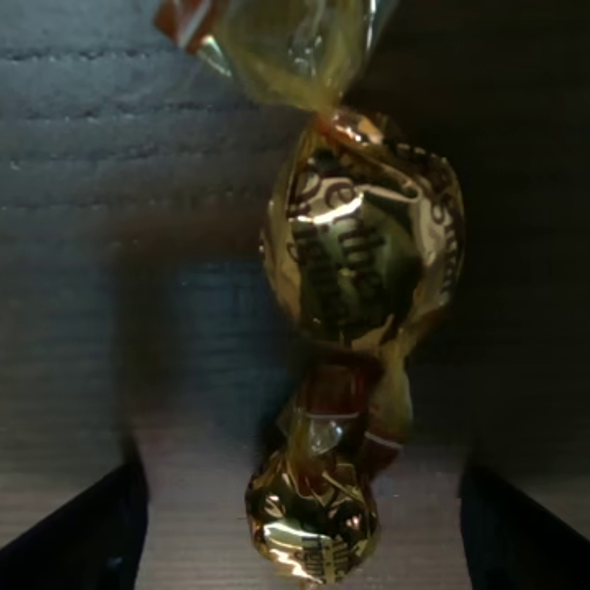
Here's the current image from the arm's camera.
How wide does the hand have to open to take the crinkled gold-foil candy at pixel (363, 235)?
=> 2.2 cm
